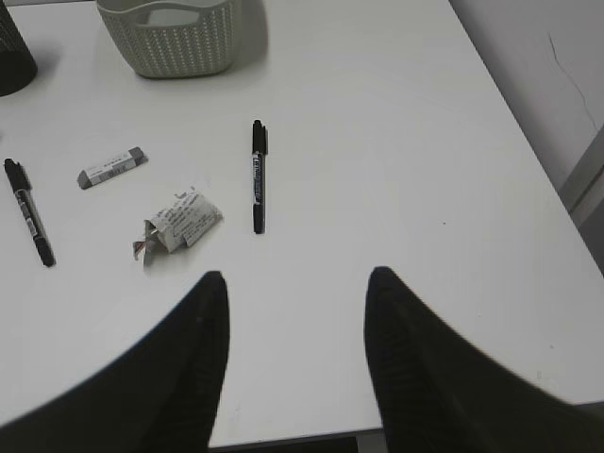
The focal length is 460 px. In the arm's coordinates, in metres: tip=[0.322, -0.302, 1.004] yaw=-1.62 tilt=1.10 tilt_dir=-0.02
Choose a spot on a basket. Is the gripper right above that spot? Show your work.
Basket: pixel (170, 36)
Where the gripper would land: below the image
Gap right in the image: about -0.134 m
Gap up in the image: about 0.390 m
Image right, in the arm's axes = (cos(yaw), sin(yaw)) = (cos(-1.62), sin(-1.62)) = (-0.049, -0.999)
Image up, in the arm's axes = (-sin(yaw), cos(yaw)) = (0.999, -0.049)
Move = gap right * image right + gap up * image up = -0.134 * (-0.049, -0.999) + 0.390 * (0.999, -0.049) = (0.396, 0.115) m
Target = tip + move = (0.322, -0.302) + (0.396, 0.115) = (0.718, -0.187) m
Length of the move = sqrt(0.396^2 + 0.115^2) = 0.412 m
Lined up (within 0.02 m)? 0.412 >= 0.02, so no
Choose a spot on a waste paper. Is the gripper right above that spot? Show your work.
Waste paper: pixel (179, 223)
Where the gripper would land: below the image
Gap right in the image: about -0.102 m
Gap up in the image: about 0.171 m
Image right, in the arm's axes = (cos(yaw), sin(yaw)) = (cos(-1.62), sin(-1.62)) = (-0.049, -0.999)
Image up, in the arm's axes = (-sin(yaw), cos(yaw)) = (0.999, -0.049)
Move = gap right * image right + gap up * image up = -0.102 * (-0.049, -0.999) + 0.171 * (0.999, -0.049) = (0.176, 0.094) m
Target = tip + move = (0.322, -0.302) + (0.176, 0.094) = (0.498, -0.208) m
Length of the move = sqrt(0.176^2 + 0.094^2) = 0.200 m
Lined up (within 0.02 m)? 0.200 >= 0.02, so no
